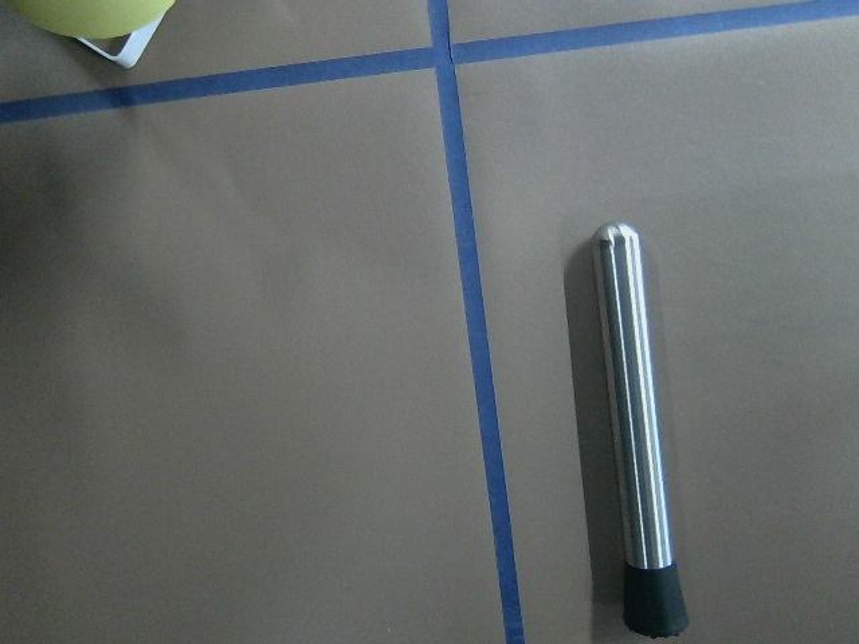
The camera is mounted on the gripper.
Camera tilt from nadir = 6 degrees
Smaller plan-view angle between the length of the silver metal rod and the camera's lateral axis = 82 degrees
